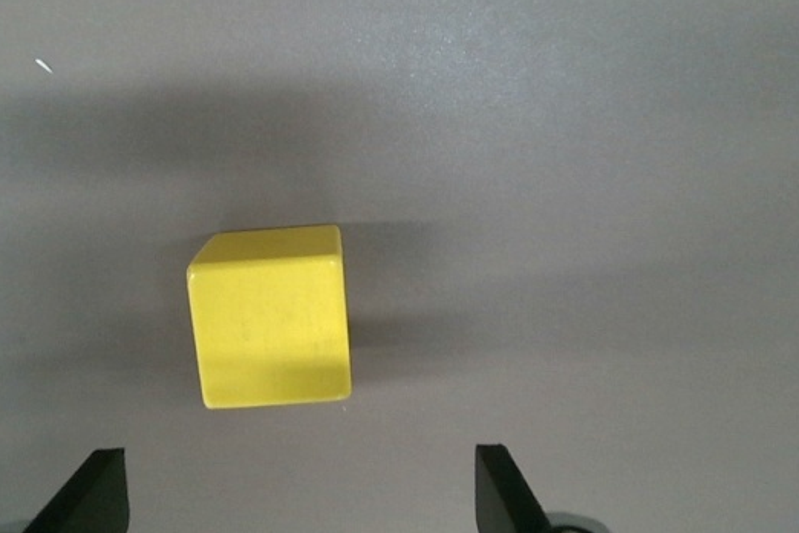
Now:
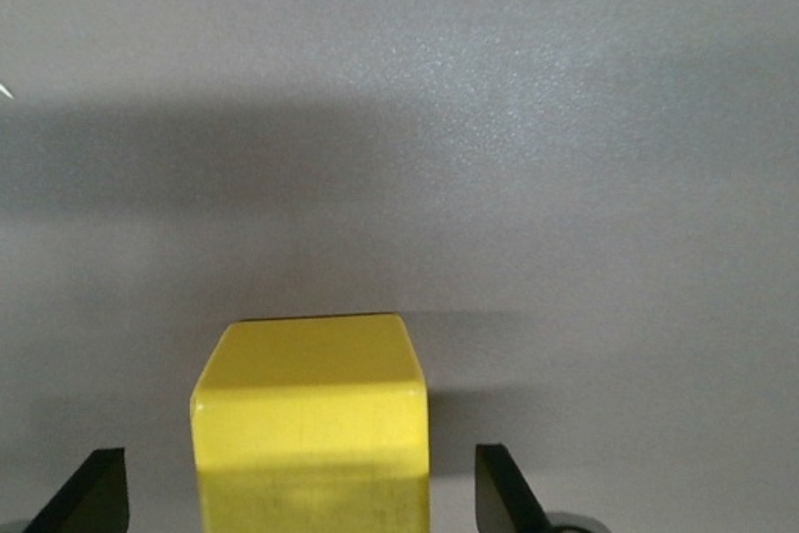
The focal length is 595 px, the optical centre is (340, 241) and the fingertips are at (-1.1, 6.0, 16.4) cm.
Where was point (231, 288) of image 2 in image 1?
[215, 208]
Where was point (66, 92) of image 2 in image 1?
[90, 68]
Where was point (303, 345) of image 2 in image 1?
[265, 241]
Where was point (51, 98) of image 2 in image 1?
[79, 74]
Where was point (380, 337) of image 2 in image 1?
[319, 236]
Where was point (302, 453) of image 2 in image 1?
[261, 303]
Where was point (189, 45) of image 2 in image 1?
[179, 31]
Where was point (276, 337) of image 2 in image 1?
[247, 238]
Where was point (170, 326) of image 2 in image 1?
[171, 236]
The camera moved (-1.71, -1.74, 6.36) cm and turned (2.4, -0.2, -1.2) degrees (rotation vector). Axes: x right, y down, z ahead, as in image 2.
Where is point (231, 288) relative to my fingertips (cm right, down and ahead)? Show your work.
Same point in image 1: (215, 208)
Lens distortion: small
Corrected for the turn = (215, 208) rotated by (-2.4, 0.2, 1.2) degrees = (218, 230)
Parallax in y = 230 - 288 = -58 px
Pixels from centre = 230 - 241 = -11 px
Depth = (focal length · move down - pixels from centre · move ahead) / parallax = (595 · (-1.74) - (-11) · 6.36) / (-58) = (-1035.3 - (-69.96)) / (-58) = -965.34 / (-58) = 16.6 cm
Right of the camera = (x - centre x) · depth / focal length = (231 - 340) · 16.6 / 595 = -3.0 cm
Down from the camera = (y - centre y) · depth / focal length = (288 - 241) · 16.6 / 595 = 1.3 cm
Offset = (right, down, depth) - fingertips = (-3.0, 1.3, 16.6) - (-1.1, 6.0, 16.4) = (-1.9, -4.7, 0.2) cm
Between the fingers? no
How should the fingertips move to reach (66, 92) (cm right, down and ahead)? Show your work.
Same point in image 1: (90, 68)
Lens distortion: small
Corrected for the turn = (90, 68) rotated by (-2.4, 0.2, 1.2) degrees = (99, 90)
Parallax in x = 99 - 66 = 33 px
Pixels from centre = 99 - 340 = -241 px
Depth = (focal length · move right - pixels from centre · move ahead) / parallax = (595 · (-1.71) - (-241) · 6.36) / 33 = (-1017.45 - (-1532.76)) / 33 = 515.31 / 33 = 15.6 cm
Right of the camera = (x - centre x) · depth / focal length = (66 - 340) · 15.6 / 595 = -7.2 cm
Down from the camera = (y - centre y) · depth / focal length = (92 - 241) · 15.6 / 595 = -3.9 cm
Offset = (right, down, depth) - fingertips = (-7.2, -3.9, 15.6) - (-1.1, 6.0, 16.4) = (-6.1, -9.9, -0.8) cm
Between the fingers? no
